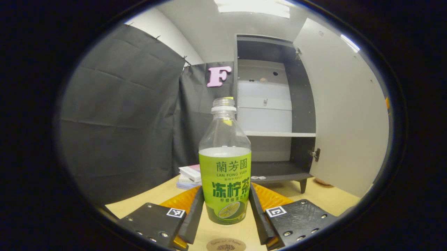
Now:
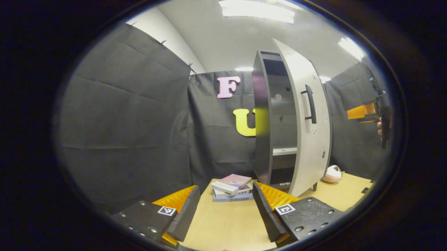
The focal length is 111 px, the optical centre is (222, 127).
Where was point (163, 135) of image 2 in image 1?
[147, 119]
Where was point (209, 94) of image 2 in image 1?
[199, 83]
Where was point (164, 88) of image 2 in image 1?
[154, 76]
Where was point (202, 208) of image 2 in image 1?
[162, 190]
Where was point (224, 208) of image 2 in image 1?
hidden
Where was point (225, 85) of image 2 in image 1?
[216, 75]
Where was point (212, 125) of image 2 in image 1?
[198, 112]
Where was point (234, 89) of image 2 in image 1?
[224, 78]
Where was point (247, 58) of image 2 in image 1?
hidden
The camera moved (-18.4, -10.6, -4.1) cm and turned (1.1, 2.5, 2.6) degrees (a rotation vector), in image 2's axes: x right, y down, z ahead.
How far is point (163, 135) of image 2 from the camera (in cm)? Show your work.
Same point in image 1: (147, 119)
Lens distortion: too large to triangulate
Depth by eye ≈ 76.6 cm
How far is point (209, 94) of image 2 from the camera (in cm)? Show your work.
Same point in image 1: (199, 83)
Lens distortion: too large to triangulate
Depth by eye ≈ 118.6 cm
